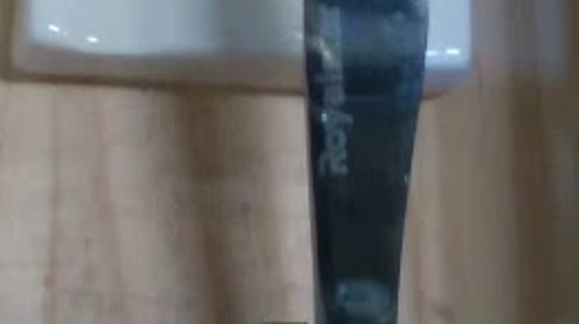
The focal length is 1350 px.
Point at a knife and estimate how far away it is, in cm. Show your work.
Pixel: (363, 23)
Endpoints: (305, 30), (425, 30)
Span in pixels = 425 - 305 = 120 px
True span ≈ 1.5 cm
Distance from the camera = focal length × true span / span in pixels = 1350 × 1.5 / 120 = 16.9 cm
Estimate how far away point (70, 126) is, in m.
0.230
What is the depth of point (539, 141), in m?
0.237
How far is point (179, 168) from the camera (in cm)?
23.0
